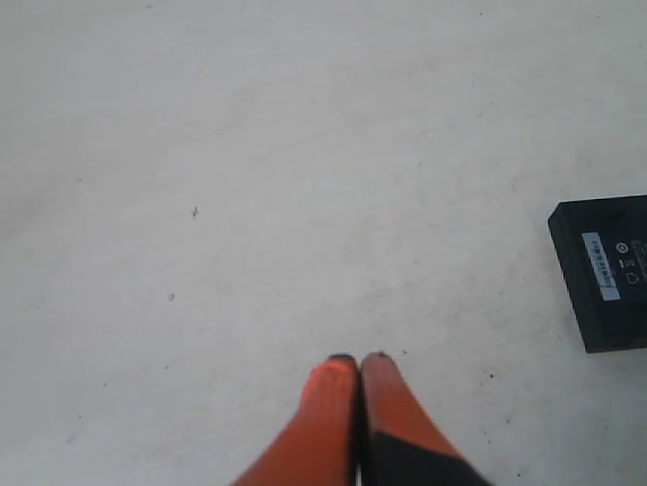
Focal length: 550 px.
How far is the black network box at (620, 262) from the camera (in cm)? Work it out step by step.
Actual size ≈ 8.5 cm
Edges: (601, 199), (645, 346)
Size in the image = √((645 − 601)² + (346 − 199)²) = 153 px
Depth = focal length × actual size / size in the image = 550 × 8.5 / 153 = 30.6 cm
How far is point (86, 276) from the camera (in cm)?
31.9
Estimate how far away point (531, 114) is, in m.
0.377
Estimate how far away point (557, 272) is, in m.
0.324
